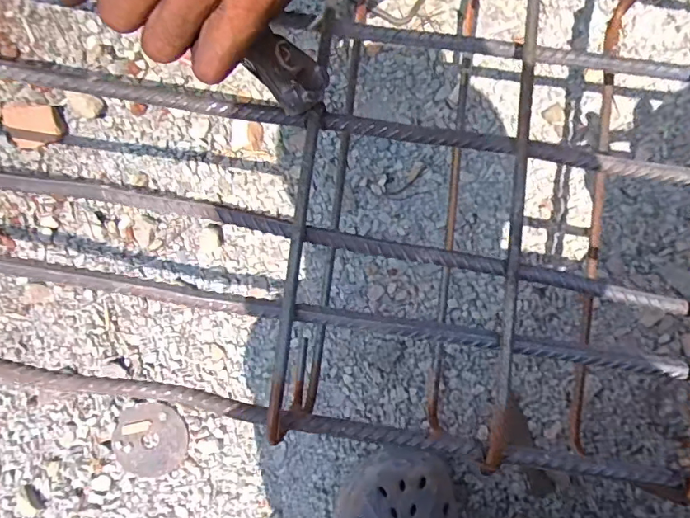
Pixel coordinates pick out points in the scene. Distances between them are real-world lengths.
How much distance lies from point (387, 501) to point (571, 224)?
30.0cm

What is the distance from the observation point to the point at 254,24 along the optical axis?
0.217 m

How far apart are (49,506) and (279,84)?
17.03 inches

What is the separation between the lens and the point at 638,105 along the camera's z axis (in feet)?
1.653

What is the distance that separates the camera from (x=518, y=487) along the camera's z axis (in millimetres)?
492

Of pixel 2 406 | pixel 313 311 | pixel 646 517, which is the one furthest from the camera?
pixel 646 517

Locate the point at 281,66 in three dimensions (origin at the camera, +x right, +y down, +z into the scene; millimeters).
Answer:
(-32, -96, 253)

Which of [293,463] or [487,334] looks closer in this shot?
[487,334]

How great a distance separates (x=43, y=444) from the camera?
44.6cm

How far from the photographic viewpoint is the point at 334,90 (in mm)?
475

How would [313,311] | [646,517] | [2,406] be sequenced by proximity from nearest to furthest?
[313,311] → [2,406] → [646,517]

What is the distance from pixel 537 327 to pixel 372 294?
6.18 inches

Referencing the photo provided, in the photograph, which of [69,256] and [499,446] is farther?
[69,256]

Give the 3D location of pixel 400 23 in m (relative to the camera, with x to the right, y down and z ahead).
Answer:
(0.050, -0.219, 0.481)

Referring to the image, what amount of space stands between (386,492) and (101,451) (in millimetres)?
255

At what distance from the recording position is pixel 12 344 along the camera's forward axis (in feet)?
1.470

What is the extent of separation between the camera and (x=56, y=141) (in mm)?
448

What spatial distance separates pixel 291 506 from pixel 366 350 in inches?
6.39

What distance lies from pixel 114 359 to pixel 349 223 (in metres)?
0.248

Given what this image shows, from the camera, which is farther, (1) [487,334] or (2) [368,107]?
(2) [368,107]

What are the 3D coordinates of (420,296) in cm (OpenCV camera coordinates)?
(6.9, 3.5, 48.3)

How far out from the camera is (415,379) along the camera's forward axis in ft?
1.577

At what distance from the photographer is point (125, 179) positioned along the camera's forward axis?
1.497 feet
